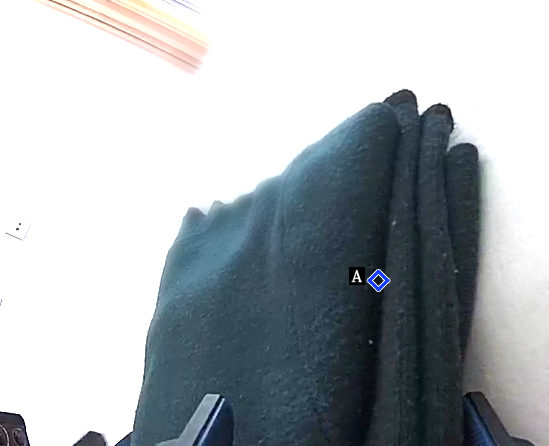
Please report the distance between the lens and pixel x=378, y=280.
Its depth is about 0.12 meters.
